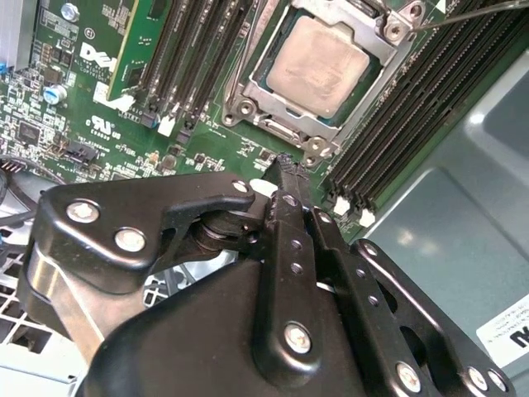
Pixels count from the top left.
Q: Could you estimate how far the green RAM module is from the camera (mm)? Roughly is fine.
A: Approximately 142 mm
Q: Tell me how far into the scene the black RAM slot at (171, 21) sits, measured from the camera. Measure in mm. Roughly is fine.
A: Approximately 159 mm
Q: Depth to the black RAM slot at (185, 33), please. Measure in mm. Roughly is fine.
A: Approximately 163 mm
